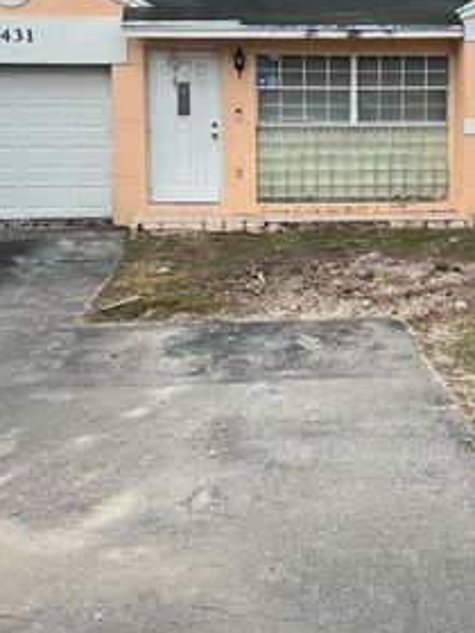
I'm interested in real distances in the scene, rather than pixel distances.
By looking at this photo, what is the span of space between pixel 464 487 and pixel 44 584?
1.94 metres

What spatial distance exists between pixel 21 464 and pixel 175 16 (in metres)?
9.12

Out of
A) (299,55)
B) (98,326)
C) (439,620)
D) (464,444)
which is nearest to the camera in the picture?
(439,620)

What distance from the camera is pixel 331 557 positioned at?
13.8 ft

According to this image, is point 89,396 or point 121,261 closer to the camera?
point 89,396

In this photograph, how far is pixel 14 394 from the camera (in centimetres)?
667

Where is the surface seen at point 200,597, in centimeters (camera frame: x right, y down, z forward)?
(-13, 103, 393)

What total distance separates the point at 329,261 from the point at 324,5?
173 inches

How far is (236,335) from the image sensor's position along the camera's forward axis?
8.01 m

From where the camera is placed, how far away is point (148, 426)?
593 cm

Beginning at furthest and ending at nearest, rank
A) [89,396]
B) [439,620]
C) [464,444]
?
[89,396] > [464,444] > [439,620]

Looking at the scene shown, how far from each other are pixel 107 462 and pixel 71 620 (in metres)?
1.60

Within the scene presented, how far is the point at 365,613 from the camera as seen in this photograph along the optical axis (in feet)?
12.3

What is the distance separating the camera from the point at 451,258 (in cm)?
1105

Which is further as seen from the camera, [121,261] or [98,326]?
[121,261]

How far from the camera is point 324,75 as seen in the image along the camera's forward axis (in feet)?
45.2

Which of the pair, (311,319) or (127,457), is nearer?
(127,457)

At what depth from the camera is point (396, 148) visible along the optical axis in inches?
548

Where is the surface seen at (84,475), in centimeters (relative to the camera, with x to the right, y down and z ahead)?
(-73, 76, 520)

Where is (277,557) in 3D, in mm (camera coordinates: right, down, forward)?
(167, 959, 4226)

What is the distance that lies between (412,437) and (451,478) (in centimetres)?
62

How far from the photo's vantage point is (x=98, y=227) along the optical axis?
1386 centimetres

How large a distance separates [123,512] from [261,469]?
0.78 meters
